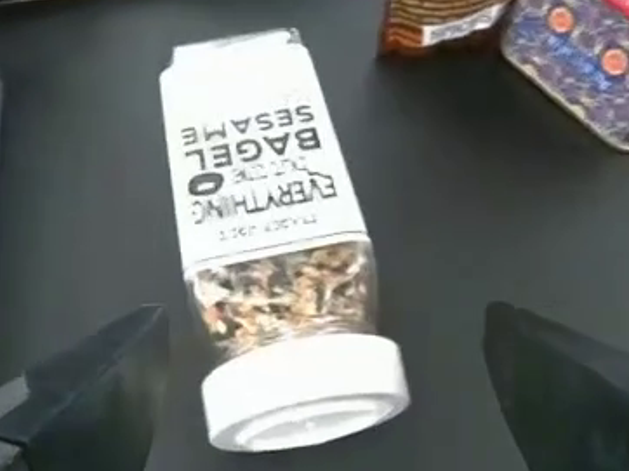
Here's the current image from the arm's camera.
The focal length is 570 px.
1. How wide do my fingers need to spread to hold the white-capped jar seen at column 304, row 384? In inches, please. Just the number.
1.6
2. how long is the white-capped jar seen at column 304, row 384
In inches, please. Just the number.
4.1
